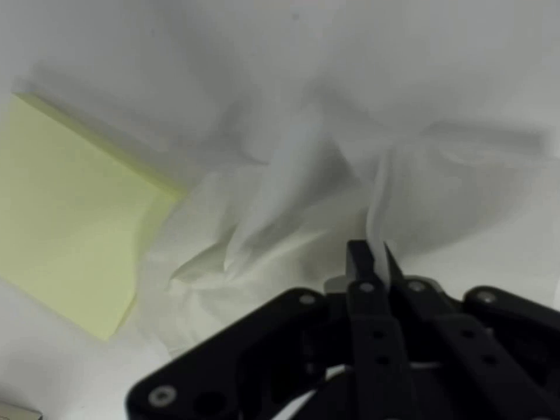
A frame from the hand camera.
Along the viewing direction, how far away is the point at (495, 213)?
approximately 0.16 m

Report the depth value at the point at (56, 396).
approximately 0.23 m

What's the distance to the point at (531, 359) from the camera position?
approximately 0.11 m

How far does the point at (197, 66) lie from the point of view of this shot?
approximately 0.16 m

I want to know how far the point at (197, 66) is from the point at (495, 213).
approximately 0.13 m

